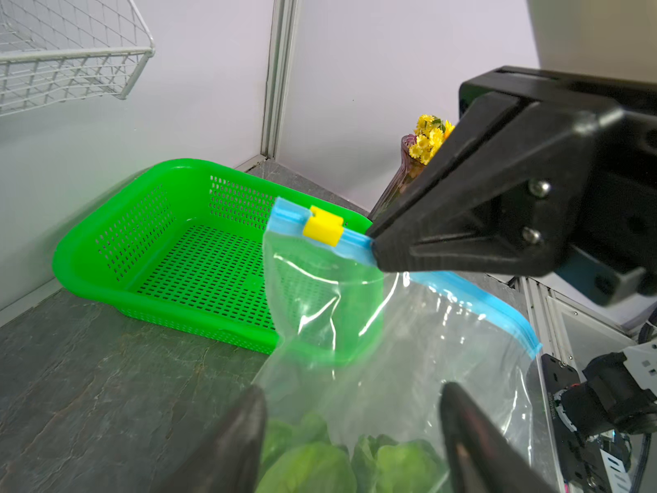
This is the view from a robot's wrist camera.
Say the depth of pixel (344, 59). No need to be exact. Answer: About 58 cm
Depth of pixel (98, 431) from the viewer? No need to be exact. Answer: About 30 cm
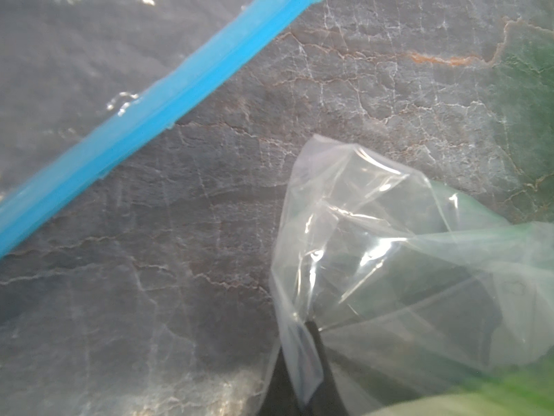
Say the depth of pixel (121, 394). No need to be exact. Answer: About 11 cm
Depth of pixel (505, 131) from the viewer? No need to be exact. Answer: About 16 cm
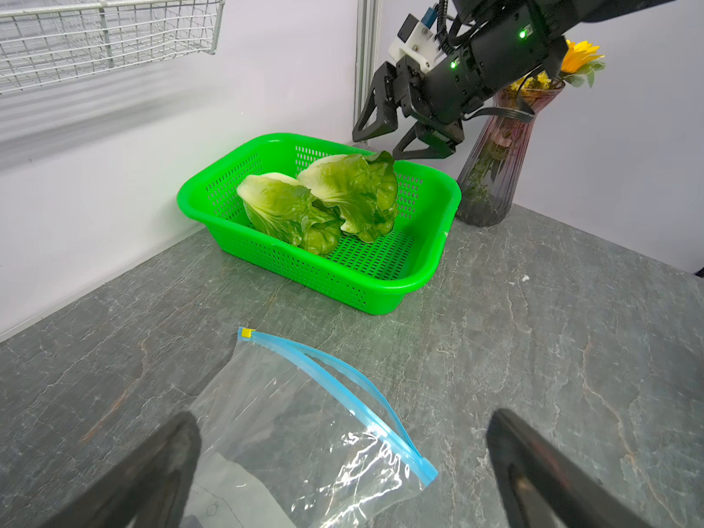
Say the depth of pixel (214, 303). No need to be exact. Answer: About 41 cm
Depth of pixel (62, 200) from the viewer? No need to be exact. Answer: About 38 cm
